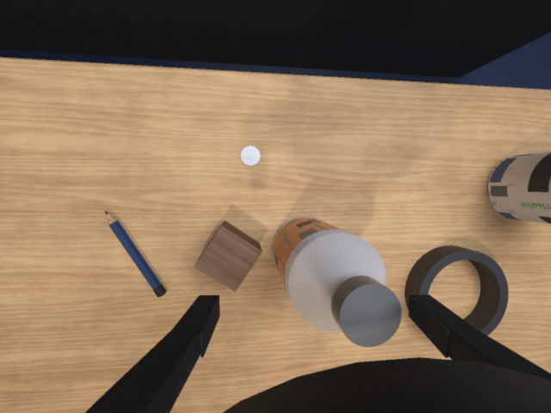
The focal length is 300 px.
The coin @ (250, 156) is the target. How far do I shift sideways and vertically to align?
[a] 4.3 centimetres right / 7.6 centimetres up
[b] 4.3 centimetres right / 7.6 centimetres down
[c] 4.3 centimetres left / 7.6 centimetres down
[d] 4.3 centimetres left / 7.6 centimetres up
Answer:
d
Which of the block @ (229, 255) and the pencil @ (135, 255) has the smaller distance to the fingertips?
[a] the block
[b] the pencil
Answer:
a
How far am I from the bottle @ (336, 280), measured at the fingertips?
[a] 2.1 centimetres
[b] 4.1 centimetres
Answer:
a
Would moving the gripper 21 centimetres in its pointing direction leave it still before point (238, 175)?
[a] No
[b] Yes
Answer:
a
